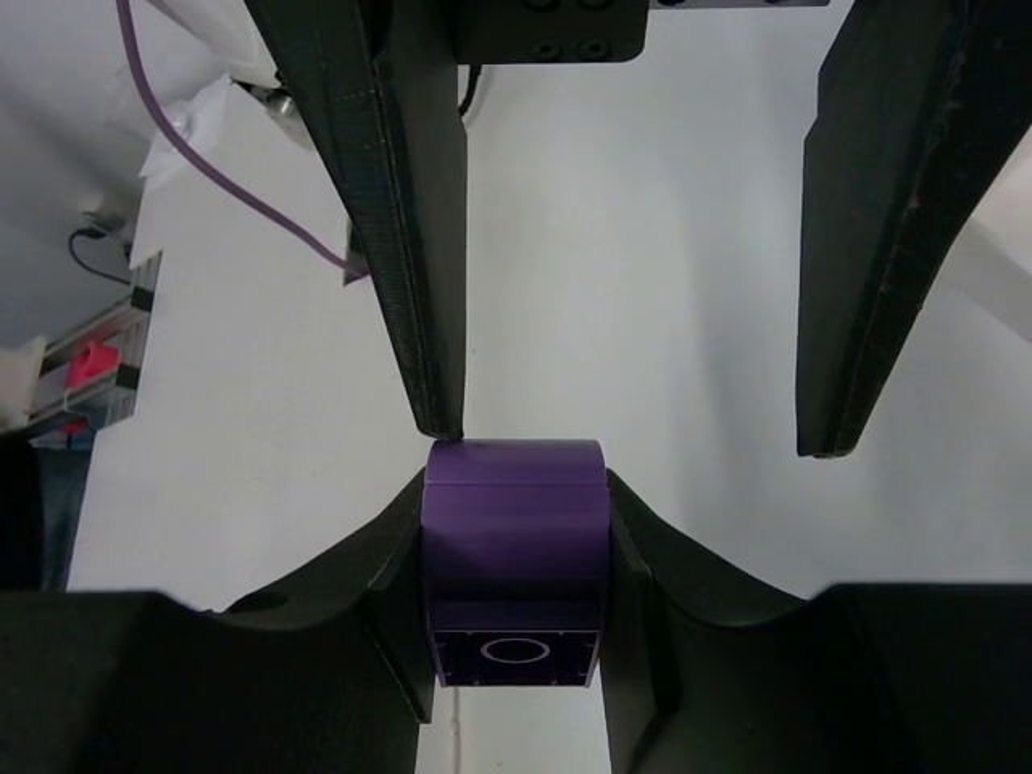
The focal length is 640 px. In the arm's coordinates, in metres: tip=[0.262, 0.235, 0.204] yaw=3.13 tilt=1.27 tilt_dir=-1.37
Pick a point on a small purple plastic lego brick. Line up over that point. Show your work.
Small purple plastic lego brick: pixel (513, 508)
Spot straight below the gripper: (761, 559)
Gap right in the picture ≈ 0.022 m, ignoring height (the point only appears left of the landing spot because of the viewpoint)
Gap up in the picture ≈ -0.012 m, ignoring height (the point only appears above the landing spot because of the viewpoint)
Picture right, in the arm's axes = (cos(yaw), sin(yaw)) = (cos(3.13), sin(3.13)) = (-1.000, 0.012)
Picture up, in the arm's axes = (-sin(yaw), cos(yaw)) = (-0.012, -1.000)
Move = gap right × picture right + gap up × picture up = 0.022 × (-1.000, 0.012) + (-0.012) × (-0.012, -1.000) = (-0.022, 0.012) m
New position = tip + move = (0.262, 0.235) + (-0.022, 0.012) = (0.240, 0.247) m
Distance to move = √((-0.022)² + 0.012²) = 0.025 m
Lined up already (within 0.02 m)? 0.025 ≥ 0.02, so no
